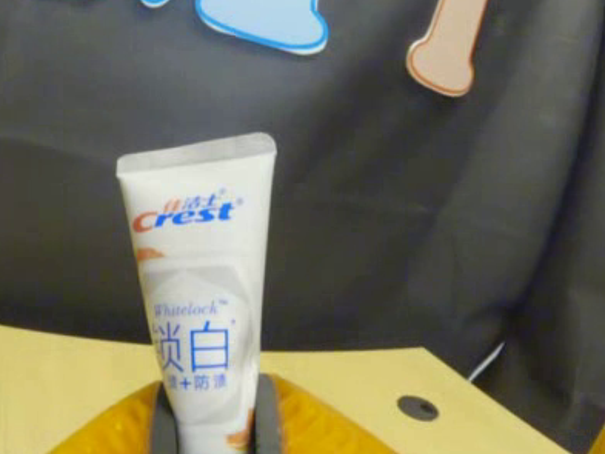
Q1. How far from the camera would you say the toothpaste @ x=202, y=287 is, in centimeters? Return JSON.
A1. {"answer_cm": 10}

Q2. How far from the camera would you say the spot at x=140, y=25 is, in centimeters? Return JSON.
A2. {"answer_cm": 52}

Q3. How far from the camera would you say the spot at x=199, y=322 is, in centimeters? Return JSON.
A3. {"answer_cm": 11}

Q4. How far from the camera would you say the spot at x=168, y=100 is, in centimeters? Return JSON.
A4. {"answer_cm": 57}

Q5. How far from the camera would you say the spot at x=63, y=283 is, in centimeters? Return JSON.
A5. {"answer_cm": 59}

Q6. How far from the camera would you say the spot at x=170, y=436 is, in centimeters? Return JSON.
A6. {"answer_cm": 11}

